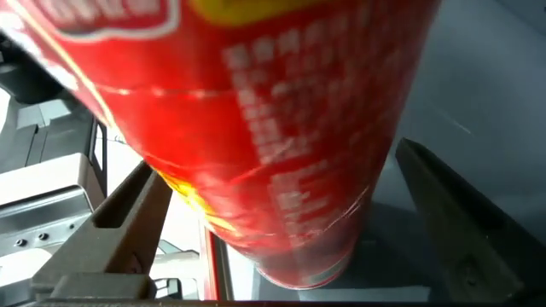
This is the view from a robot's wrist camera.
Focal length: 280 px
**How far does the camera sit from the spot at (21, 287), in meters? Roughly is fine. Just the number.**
0.29

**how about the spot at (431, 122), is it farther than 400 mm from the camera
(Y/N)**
N

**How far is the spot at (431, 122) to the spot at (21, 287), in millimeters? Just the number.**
436

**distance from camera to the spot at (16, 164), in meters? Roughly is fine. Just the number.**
0.36

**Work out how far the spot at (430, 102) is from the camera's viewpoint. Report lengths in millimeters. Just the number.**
239

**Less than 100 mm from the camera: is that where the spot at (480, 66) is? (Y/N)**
N

